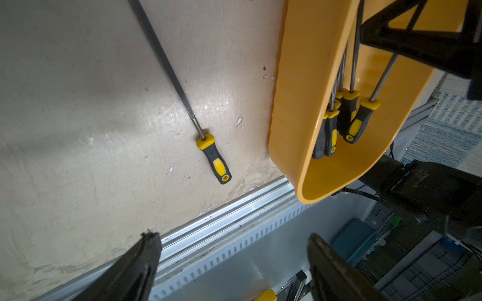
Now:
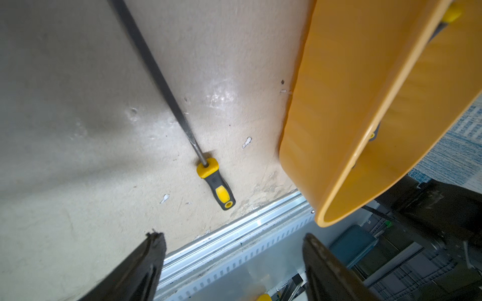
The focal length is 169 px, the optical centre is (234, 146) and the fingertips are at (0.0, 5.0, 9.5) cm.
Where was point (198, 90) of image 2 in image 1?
[195, 74]
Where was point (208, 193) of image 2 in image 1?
[207, 168]
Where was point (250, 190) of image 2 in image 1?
[245, 169]
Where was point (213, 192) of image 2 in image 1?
[211, 166]
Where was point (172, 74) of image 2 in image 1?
[175, 61]
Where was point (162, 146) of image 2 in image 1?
[168, 121]
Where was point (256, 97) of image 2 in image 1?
[243, 81]
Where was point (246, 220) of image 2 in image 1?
[243, 201]
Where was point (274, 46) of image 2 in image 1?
[254, 38]
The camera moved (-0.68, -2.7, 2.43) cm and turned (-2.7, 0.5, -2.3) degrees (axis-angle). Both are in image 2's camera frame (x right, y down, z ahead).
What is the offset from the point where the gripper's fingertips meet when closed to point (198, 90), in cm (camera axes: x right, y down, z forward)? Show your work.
In image 1: (195, 74)
Lens distortion: small
With the camera's turn undone = (195, 74) rotated by (2.7, -0.5, 2.3) degrees = (196, 63)
Parallax in y = 63 − 90 = -27 px
Pixels from centre = 63 − 146 = -83 px
Depth = (focal length × move down − pixels from centre × move ahead) ÷ parallax = (169 × (-2.7) − (-83) × 2.43) ÷ (-27) = (-456.3 − (-201.69)) ÷ (-27) = -254.61 ÷ (-27) = 9.4 cm
Right of the camera ≈ -2.0 cm
Down from the camera ≈ -2.9 cm
From the fingertips = (right, down, depth) − fingertips = (-2.0, -2.9, 9.4) − (0.0, 5.0, 9.5) = (-2.0, -7.9, -0.1) cm
Between the fingers? no
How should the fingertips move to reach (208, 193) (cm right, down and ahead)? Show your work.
In image 1: (207, 168)
Lens distortion: small
With the camera's turn undone = (207, 168) rotated by (2.7, -0.5, 2.3) degrees = (205, 159)
Parallax in y = 159 − 193 = -34 px
Pixels from centre = 159 − 146 = 13 px
Depth = (focal length × move down − pixels from centre × move ahead) ÷ parallax = (169 × (-2.7) − 13 × 2.43) ÷ (-34) = (-456.3 − 31.59) ÷ (-34) = -487.89 ÷ (-34) = 14.3 cm
Right of the camera ≈ -2.2 cm
Down from the camera ≈ 3.8 cm
From the fingertips = (right, down, depth) − fingertips = (-2.2, 3.8, 14.3) − (0.0, 5.0, 9.5) = (-2.2, -1.2, 4.8) cm
Between the fingers? no
